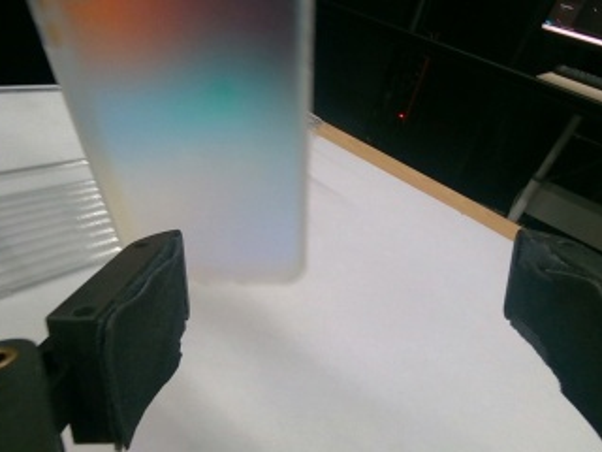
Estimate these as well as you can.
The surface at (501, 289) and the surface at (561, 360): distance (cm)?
~28.9 cm
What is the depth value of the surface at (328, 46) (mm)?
~1497 mm
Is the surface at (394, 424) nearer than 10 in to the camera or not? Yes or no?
Yes
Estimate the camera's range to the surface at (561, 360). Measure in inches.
~3.0 in
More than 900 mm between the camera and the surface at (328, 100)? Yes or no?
Yes
